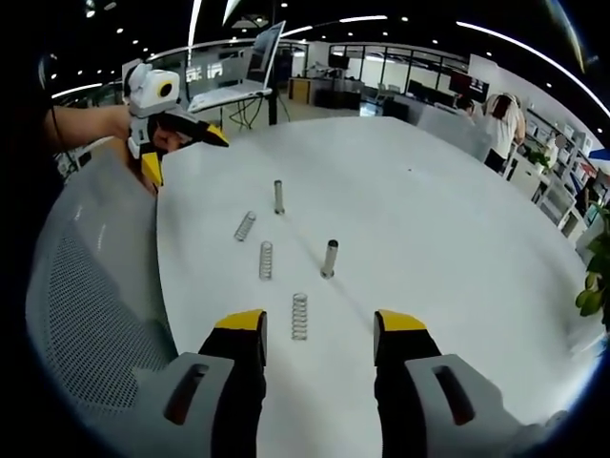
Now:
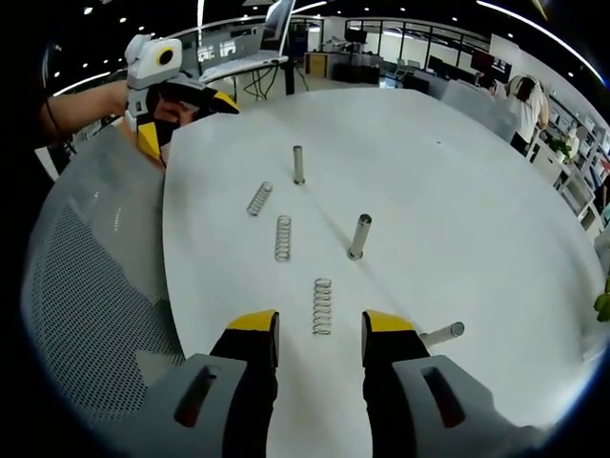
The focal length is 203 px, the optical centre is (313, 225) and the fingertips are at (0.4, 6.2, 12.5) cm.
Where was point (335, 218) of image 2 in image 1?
[310, 243]
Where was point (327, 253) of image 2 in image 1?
[303, 273]
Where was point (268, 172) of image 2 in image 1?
[252, 201]
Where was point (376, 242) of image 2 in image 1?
[346, 263]
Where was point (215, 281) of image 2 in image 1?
[208, 296]
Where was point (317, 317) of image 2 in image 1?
[295, 325]
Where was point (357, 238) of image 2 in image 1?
[328, 259]
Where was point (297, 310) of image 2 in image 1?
[279, 320]
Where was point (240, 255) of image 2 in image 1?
[229, 275]
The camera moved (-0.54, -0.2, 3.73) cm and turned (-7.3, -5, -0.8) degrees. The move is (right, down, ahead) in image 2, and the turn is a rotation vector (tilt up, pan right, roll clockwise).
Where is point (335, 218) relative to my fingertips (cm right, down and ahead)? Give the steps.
Same point in image 1: (310, 243)
Lens distortion: small
With the camera's turn undone = (310, 243) rotated by (7.3, 5, 0.8) degrees = (328, 217)
Disparity in x = 328 − 335 = -7 px, too small to triangulate
Depth ≈ 24.0 cm
Right of the camera = (x − centre x) × depth ÷ focal length = (335 − 313) × 24.0 ÷ 203 = 2.6 cm
Down from the camera = (y − centre y) × depth ÷ focal length = (218 − 225) × 24.0 ÷ 203 = -0.8 cm
Offset = (right, down, depth) − fingertips = (2.6, -0.8, 24.0) − (0.4, 6.2, 12.5) = (2.2, -7.0, 11.5) cm
If I closed now, would that point be between the fingertips? no
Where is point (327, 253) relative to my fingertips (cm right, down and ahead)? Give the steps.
Same point in image 1: (303, 273)
Lens distortion: small
With the camera's turn undone = (303, 273) rotated by (7.3, 5, 0.8) degrees = (320, 246)
Disparity in x = 320 − 327 = -7 px, too small to triangulate
Depth ≈ 20.9 cm
Right of the camera = (x − centre x) × depth ÷ focal length = (327 − 313) × 20.9 ÷ 203 = 1.4 cm
Down from the camera = (y − centre y) × depth ÷ focal length = (253 − 225) × 20.9 ÷ 203 = 2.9 cm
Offset = (right, down, depth) − fingertips = (1.4, 2.9, 20.9) − (0.4, 6.2, 12.5) = (1.0, -3.3, 8.4) cm
If I closed now, would that point be between the fingertips? no
